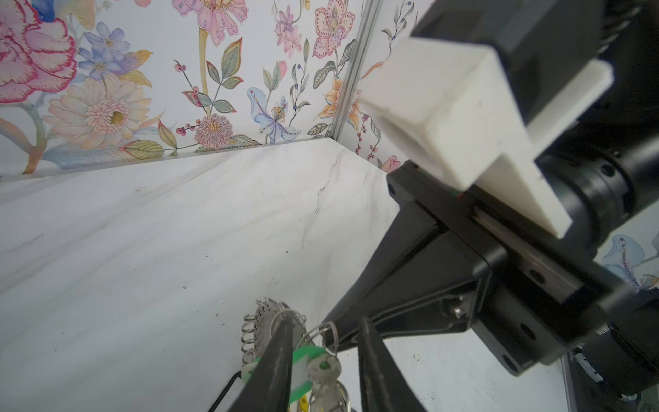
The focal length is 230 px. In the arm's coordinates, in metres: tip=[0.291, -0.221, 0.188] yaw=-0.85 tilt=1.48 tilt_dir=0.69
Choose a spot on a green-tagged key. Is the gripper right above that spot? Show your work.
Green-tagged key: at (323, 367)
Where the gripper would land: (323, 333)
Error right in the picture ≈ 0.007 m
Error up in the picture ≈ 0.000 m
Picture right, in the arm's axes = (cos(yaw), sin(yaw)) = (cos(-0.85), sin(-0.85)) = (0.660, -0.751)
Picture up, in the arm's axes = (-sin(yaw), cos(yaw)) = (0.751, 0.660)
Move = error right × picture right + error up × picture up = 0.007 × (0.660, -0.751) + 0.000 × (0.751, 0.660) = (0.005, -0.005) m
Goal = tip + move = (0.291, -0.221) + (0.005, -0.005) = (0.296, -0.226) m
Length of the move = √(0.005² + (-0.005)²) = 0.007 m
Lined up (within 0.02 m)? 0.007 < 0.02, so yes
